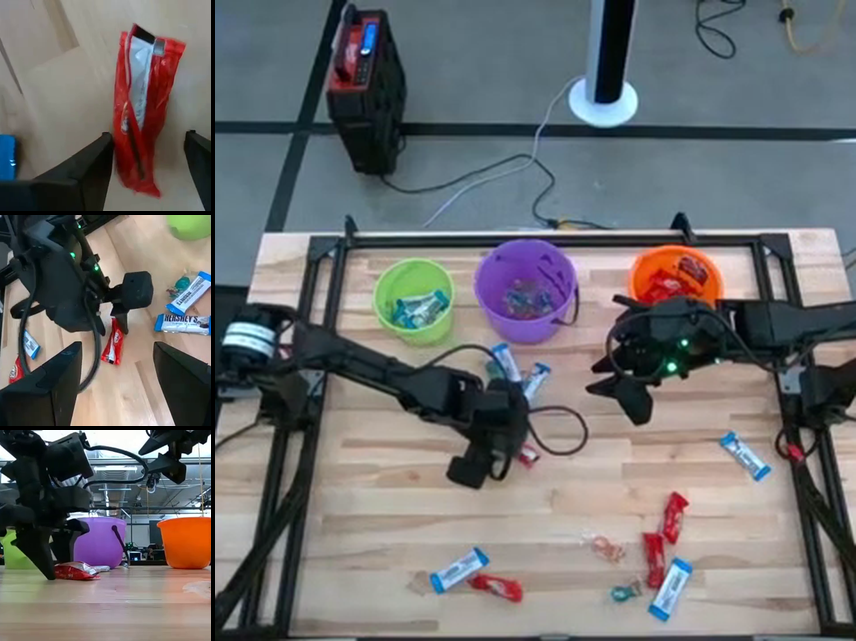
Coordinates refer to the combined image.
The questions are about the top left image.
If I want the jaws centered on the red-wrapped candy at <143, 105> vertically in the wrist view, how far up or down do I go (cm)?
Answer:
up by 2.5 centimeters
How far apart sideways are the gripper tips and the red-wrapped candy at <143, 105>, and in what direction (cm)?
Answer:
left by 0.5 centimeters
